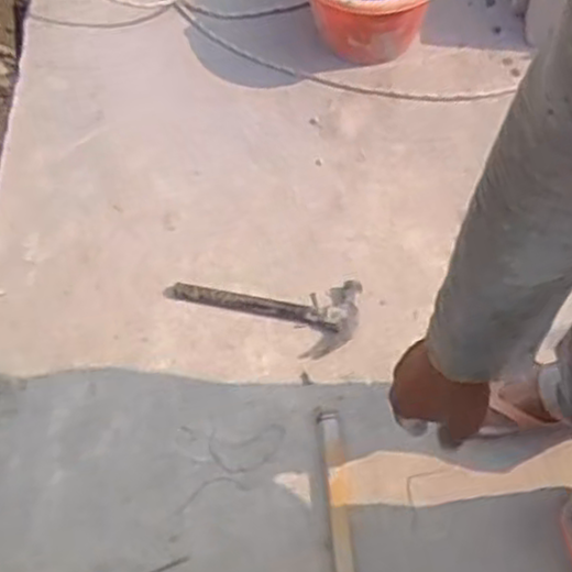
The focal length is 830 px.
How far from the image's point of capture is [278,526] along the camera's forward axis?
1.158 meters

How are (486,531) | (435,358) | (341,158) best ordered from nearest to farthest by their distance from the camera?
(435,358) → (486,531) → (341,158)

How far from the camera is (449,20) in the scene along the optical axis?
63.83 inches

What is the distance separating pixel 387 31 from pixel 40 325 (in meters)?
0.788

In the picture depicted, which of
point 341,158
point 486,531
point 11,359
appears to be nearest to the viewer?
point 486,531

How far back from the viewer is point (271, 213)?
141.6cm

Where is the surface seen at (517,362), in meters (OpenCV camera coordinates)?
(0.167, 0.055, 0.595)

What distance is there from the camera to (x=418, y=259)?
1.343 m

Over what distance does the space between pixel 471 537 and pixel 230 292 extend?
514mm

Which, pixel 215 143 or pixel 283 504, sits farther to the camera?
pixel 215 143

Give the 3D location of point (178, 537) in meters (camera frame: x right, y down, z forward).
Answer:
(-0.147, 0.344, 1.155)

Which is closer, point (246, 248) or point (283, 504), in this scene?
point (283, 504)

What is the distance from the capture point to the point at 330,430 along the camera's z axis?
1216mm

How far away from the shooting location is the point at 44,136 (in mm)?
1509

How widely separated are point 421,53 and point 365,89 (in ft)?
0.486

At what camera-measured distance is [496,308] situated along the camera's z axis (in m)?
0.543

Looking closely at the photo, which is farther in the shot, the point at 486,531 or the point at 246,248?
the point at 246,248

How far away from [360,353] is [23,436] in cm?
51.6

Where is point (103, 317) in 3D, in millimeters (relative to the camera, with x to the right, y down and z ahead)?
(-288, 49, 1319)

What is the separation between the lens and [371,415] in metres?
1.231

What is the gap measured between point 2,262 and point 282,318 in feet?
1.582

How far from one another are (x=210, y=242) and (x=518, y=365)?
84.6 centimetres

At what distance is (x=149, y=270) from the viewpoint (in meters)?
1.371
